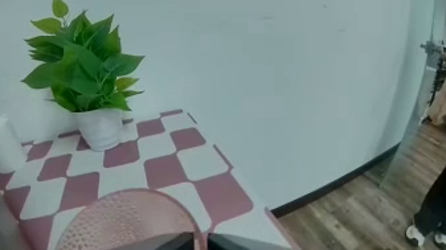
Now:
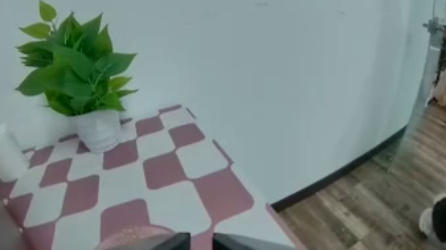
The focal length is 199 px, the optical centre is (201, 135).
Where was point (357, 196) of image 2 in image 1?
[349, 209]
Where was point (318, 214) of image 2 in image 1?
[309, 226]
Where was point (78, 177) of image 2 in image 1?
[78, 173]
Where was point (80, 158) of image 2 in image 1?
[79, 154]
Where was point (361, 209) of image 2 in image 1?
[352, 222]
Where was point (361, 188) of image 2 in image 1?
[353, 202]
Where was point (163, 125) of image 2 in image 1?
[164, 127]
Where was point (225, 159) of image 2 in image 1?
[226, 164]
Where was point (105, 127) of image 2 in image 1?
[108, 126]
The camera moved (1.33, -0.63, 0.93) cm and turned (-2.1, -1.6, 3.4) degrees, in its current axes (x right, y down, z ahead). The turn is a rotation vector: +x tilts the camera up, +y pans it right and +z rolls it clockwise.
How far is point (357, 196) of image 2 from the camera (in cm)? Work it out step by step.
Match in image 1: (349, 209)
Lens distortion: too large to triangulate
Depth: about 99.3 cm
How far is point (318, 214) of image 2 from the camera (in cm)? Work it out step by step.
Match in image 1: (309, 226)
Lens distortion: too large to triangulate
Depth: about 95.2 cm
